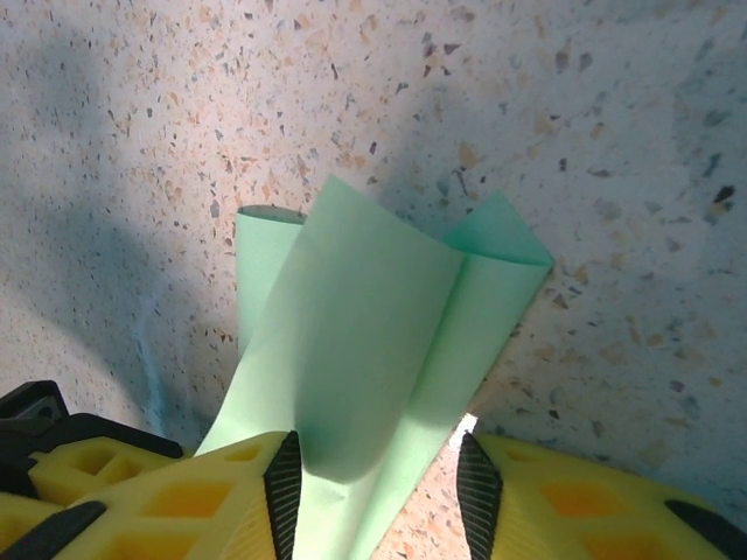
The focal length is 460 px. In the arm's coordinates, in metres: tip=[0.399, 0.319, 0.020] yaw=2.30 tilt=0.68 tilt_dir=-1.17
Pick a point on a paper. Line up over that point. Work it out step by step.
Paper: pixel (375, 323)
Where the gripper would land: (394, 444)
Gap right in the picture: about -0.002 m
Gap up in the picture: about 0.028 m
Picture right, in the arm's axes = (cos(yaw), sin(yaw)) = (cos(2.30), sin(2.30)) = (-0.666, 0.746)
Picture up, in the arm's axes = (-sin(yaw), cos(yaw)) = (-0.746, -0.666)
Move = gap right * picture right + gap up * picture up = -0.002 * (-0.666, 0.746) + 0.028 * (-0.746, -0.666) = (-0.020, -0.020) m
Goal = tip + move = (0.399, 0.319) + (-0.020, -0.020) = (0.379, 0.299) m
Distance to move = sqrt((-0.020)^2 + (-0.020)^2) = 0.028 m
Already lined up (within 0.02 m)? 0.028 >= 0.02, so no
